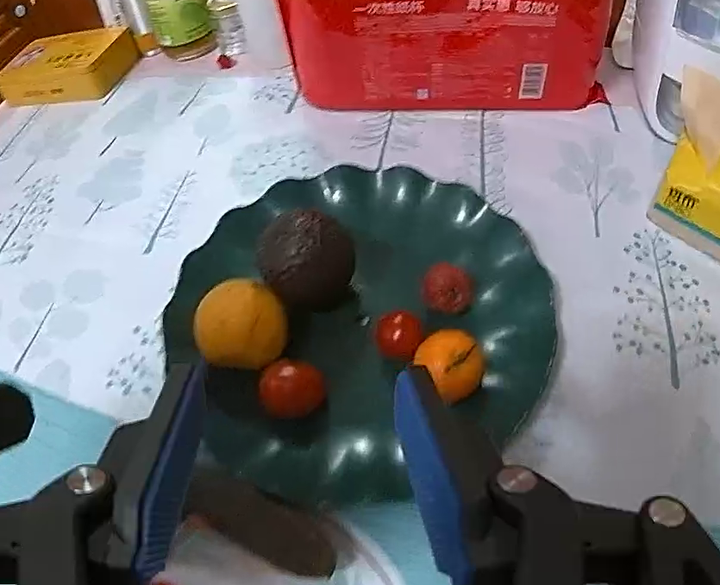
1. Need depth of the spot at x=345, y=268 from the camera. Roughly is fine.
Approx. 31 cm.
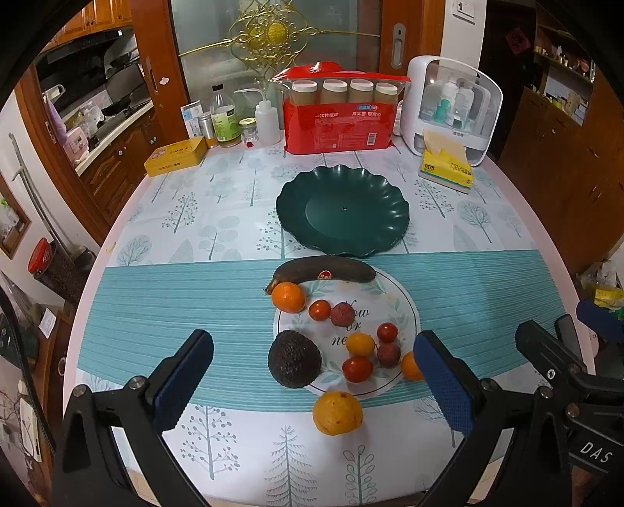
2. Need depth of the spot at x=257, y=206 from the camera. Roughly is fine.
Approx. 46 cm.
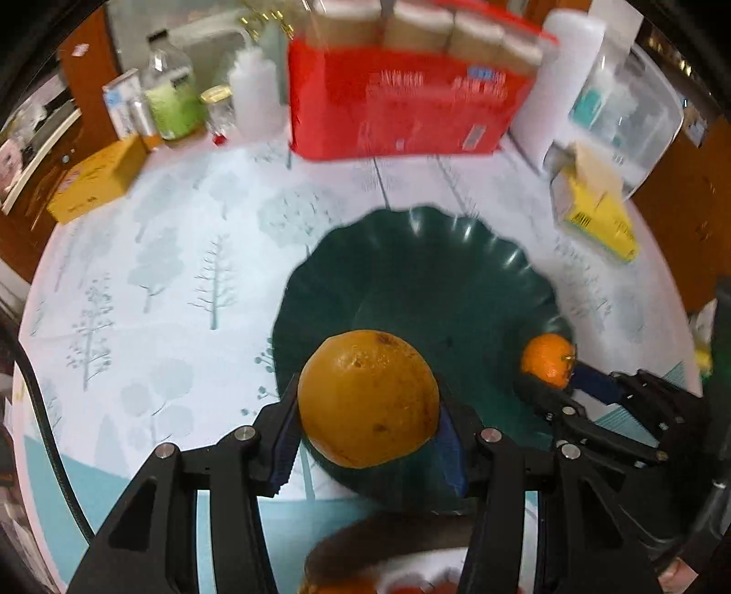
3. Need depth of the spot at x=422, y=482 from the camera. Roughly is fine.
Approx. 16 cm.
